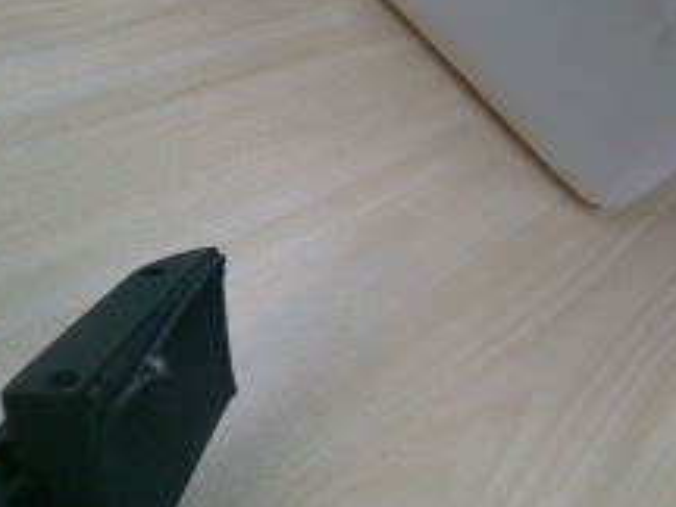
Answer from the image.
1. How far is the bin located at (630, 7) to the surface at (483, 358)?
0.110 m
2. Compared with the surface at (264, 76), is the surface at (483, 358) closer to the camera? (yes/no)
Yes
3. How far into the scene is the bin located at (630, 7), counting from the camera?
0.187 m
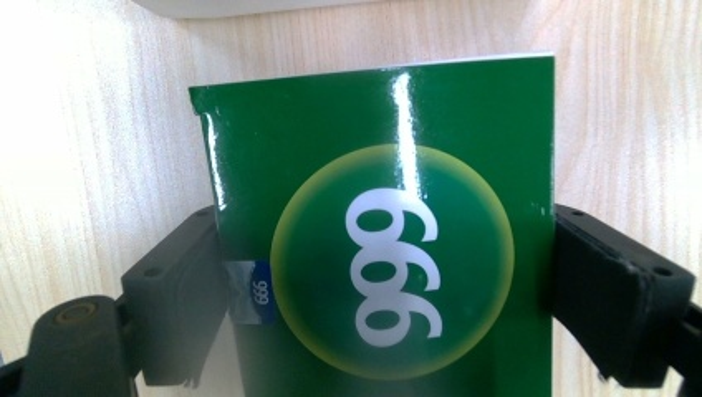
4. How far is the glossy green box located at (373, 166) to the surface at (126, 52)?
0.125 m
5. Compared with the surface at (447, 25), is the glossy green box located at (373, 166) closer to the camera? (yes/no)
Yes
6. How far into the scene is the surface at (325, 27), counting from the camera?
0.140 m
